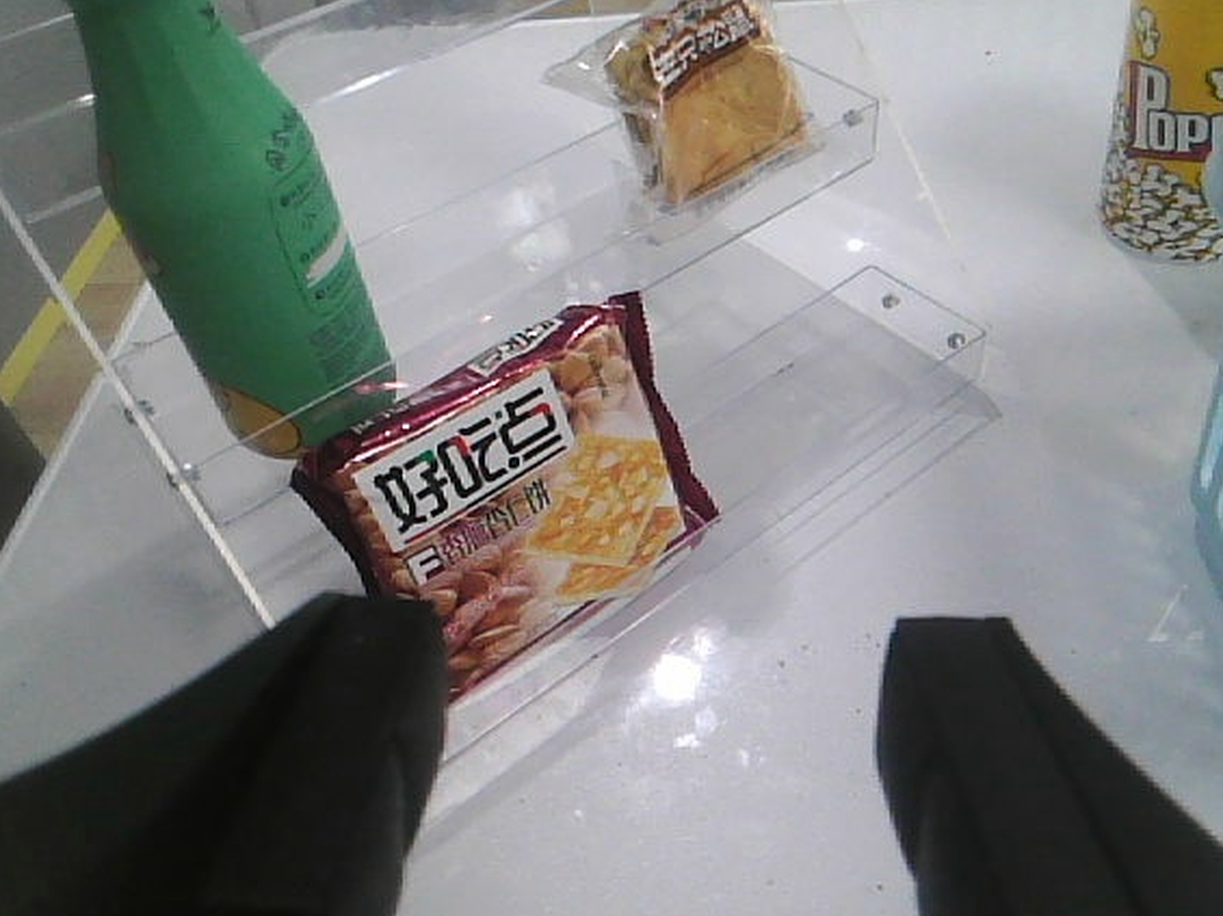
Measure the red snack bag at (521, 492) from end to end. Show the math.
Real size ≈ 13.6 cm
Edge pixels: (366, 584), (666, 407)
Apparent size = √((666 - 366)² + (584 - 407)²) = 348 px
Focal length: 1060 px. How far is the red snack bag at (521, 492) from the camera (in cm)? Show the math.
Distance = focal length × real size / apparent size = 1060 × 13.6 / 348 = 41.4 cm
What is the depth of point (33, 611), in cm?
48.5
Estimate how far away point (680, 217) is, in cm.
46.0
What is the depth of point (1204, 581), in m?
0.45
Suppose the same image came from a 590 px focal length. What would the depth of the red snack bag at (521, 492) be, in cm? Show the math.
Distance = focal length × real size / apparent size = 590 × 13.6 / 348 = 23.1 cm
